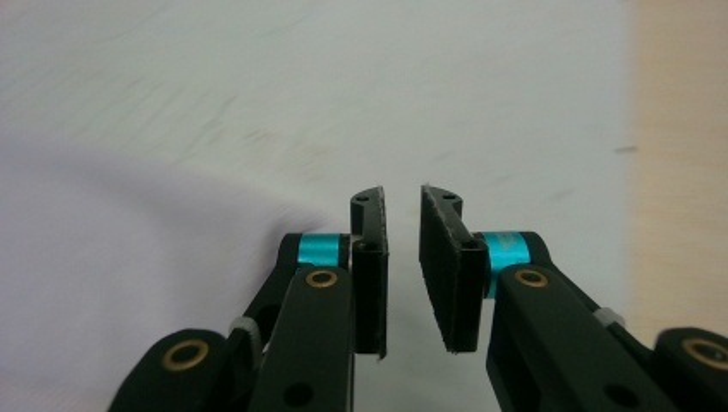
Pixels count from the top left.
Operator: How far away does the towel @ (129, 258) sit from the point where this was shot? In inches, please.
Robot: ~6.1in
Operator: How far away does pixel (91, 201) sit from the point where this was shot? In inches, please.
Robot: ~7.0in
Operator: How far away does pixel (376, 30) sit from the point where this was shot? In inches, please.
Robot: ~9.3in
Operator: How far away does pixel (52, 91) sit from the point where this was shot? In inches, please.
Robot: ~9.6in
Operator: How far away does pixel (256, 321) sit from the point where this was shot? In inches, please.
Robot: ~2.7in
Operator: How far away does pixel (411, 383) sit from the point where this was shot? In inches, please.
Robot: ~4.5in
